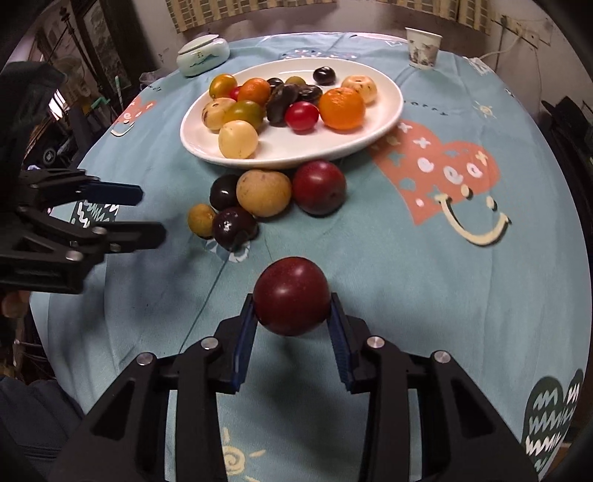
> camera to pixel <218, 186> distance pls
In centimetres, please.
17.8 centimeters.
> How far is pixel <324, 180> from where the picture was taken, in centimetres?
14.9 centimeters.
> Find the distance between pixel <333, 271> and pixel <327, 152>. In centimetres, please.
8.4 centimeters.
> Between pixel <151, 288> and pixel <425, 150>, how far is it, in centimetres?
28.4 centimeters.
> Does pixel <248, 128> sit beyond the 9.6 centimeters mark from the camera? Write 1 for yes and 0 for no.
1
